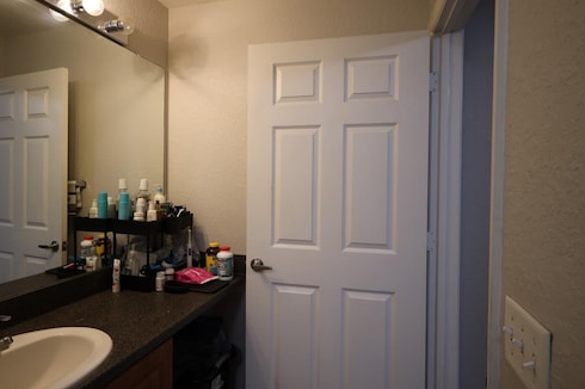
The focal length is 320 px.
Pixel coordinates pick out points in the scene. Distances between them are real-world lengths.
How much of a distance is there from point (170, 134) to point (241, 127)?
1.51ft

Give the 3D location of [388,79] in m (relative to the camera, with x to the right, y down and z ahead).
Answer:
(0.44, -0.54, 1.53)

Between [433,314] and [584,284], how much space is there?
4.09 ft

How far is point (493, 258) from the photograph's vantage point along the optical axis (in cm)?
68

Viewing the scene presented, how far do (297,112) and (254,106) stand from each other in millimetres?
230

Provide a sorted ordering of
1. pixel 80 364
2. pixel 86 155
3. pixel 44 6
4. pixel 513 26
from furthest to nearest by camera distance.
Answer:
pixel 86 155
pixel 44 6
pixel 80 364
pixel 513 26

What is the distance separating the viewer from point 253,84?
1.64 metres

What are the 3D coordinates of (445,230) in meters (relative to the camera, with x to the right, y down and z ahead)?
(0.70, 0.17, 1.54)

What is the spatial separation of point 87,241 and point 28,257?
294mm

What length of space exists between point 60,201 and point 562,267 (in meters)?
1.63

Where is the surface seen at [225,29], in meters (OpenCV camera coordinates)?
(-0.39, -0.95, 1.80)

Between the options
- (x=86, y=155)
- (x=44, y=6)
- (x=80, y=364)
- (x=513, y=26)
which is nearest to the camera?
(x=513, y=26)

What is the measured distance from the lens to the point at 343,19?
166 centimetres

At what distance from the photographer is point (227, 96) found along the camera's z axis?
5.93ft

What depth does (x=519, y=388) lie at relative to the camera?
585 mm

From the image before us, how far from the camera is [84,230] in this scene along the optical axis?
4.84 feet

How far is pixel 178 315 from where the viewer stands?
4.18 feet

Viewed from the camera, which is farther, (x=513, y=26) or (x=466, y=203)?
(x=466, y=203)

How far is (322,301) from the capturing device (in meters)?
1.61

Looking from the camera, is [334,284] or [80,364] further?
[334,284]

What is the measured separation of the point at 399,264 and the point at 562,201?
1118 mm

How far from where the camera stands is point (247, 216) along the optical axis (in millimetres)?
1674
